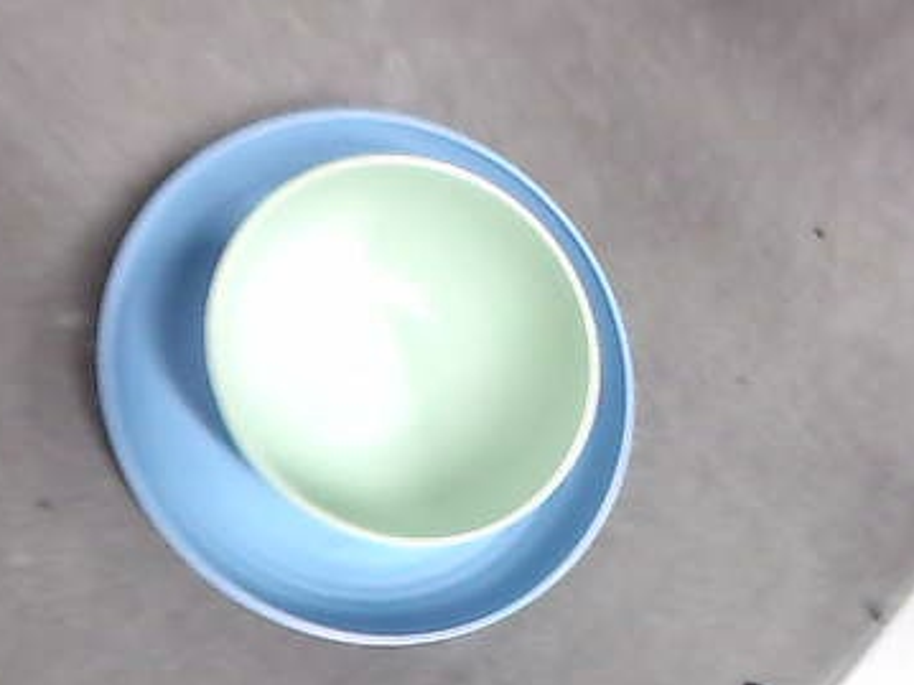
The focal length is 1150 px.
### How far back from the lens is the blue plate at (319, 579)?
41.7 centimeters.

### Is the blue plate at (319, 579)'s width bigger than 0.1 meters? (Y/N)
Y.

